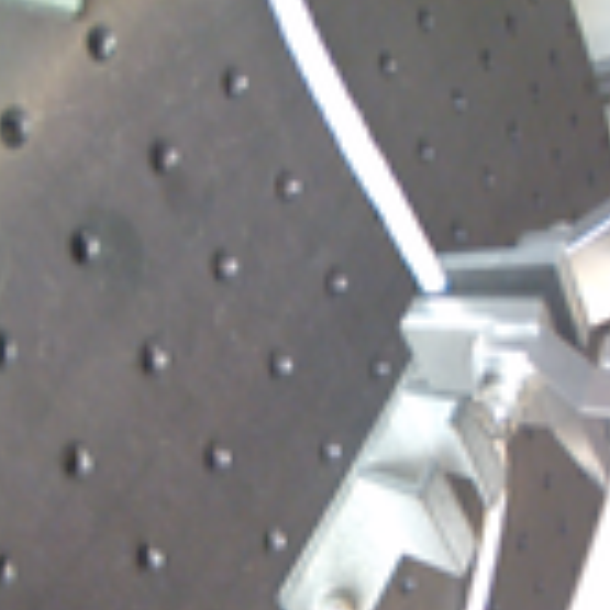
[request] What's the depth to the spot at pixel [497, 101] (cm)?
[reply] 22.7
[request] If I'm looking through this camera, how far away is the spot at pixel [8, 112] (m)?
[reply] 0.121
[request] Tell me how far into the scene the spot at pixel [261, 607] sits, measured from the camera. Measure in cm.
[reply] 16.0
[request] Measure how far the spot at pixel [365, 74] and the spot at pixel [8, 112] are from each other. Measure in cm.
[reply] 11.1
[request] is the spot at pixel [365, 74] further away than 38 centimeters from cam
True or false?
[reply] False
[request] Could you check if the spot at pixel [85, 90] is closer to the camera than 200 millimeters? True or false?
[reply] True
